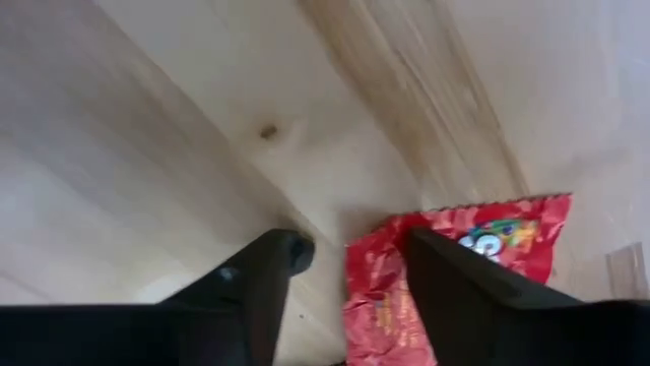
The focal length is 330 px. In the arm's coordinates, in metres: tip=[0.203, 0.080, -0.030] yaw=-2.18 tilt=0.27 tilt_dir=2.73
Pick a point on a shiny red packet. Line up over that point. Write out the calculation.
Shiny red packet: at (509, 230)
Going straight down, the gripper lands at: (355, 236)
Gap right in the picture ≈ 0.043 m
Gap up in the picture ≈ 0.012 m
Picture right, in the arm's axes = (cos(yaw), sin(yaw)) = (cos(-2.18), sin(-2.18)) = (-0.572, -0.820)
Picture up, in the arm's axes = (-sin(yaw), cos(yaw)) = (0.820, -0.572)
Move = gap right × picture right + gap up × picture up = 0.043 × (-0.572, -0.820) + 0.012 × (0.820, -0.572) = (-0.015, -0.042) m
Target = tip + move = (0.203, 0.080) + (-0.015, -0.042) = (0.188, 0.038) m
Distance to move = √((-0.015)² + (-0.042)²) = 0.045 m
Already lined up (within 0.02 m)? 0.045 ≥ 0.02, so no
